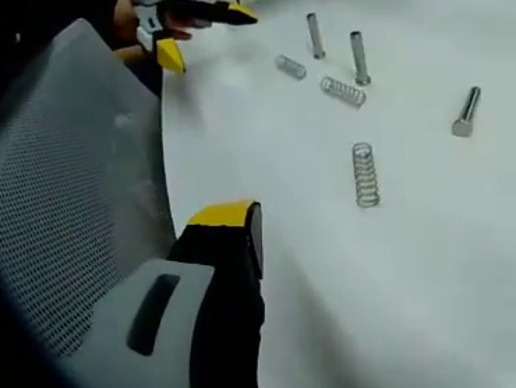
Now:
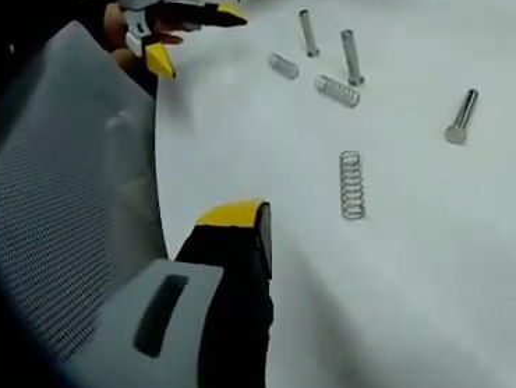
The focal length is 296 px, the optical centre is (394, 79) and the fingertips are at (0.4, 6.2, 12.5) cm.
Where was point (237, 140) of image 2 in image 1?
[247, 135]
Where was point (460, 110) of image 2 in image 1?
[465, 105]
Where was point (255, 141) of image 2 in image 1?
[266, 137]
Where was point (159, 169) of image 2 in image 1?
[167, 166]
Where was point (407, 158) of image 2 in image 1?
[416, 151]
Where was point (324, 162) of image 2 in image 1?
[329, 161]
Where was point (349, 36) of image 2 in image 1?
[357, 38]
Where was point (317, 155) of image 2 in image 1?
[323, 154]
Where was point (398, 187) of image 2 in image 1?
[408, 178]
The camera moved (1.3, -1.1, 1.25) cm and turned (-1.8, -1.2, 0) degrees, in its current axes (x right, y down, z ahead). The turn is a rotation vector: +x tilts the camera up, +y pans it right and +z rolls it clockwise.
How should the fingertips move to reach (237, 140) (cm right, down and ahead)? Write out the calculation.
In image 1: (247, 135)
Lens distortion: too large to triangulate
Depth ≈ 25.2 cm
Right of the camera ≈ -15.1 cm
Down from the camera ≈ 5.9 cm
From the fingertips = (right, down, depth) − fingertips = (-15.1, 5.9, 25.2) − (0.4, 6.2, 12.5) = (-15.5, -0.3, 12.7) cm
Is that point where the fingertips would close? no
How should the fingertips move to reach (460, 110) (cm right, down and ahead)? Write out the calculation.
In image 1: (465, 105)
Lens distortion: small
With the camera's turn undone = (465, 105) rotated by (1.8, 1.2, 0) degrees = (471, 96)
Shift in y = 96 − 110 = -14 px
Pixels from centre = 96 − 79 = 17 px
Depth = (focal length × move down − pixels from centre × move ahead) / shift = (296 × (-1.1) − 17 × 1.25) / (-14) = (-325.6 − 21.25) / (-14) = -346.85 / (-14) = 24.8 cm
Right of the camera ≈ 5.7 cm
Down from the camera ≈ 2.6 cm
From the fingertips = (right, down, depth) − fingertips = (5.7, 2.6, 24.8) − (0.4, 6.2, 12.5) = (5.3, -3.6, 12.3) cm
Is that point where the fingertips would close? no
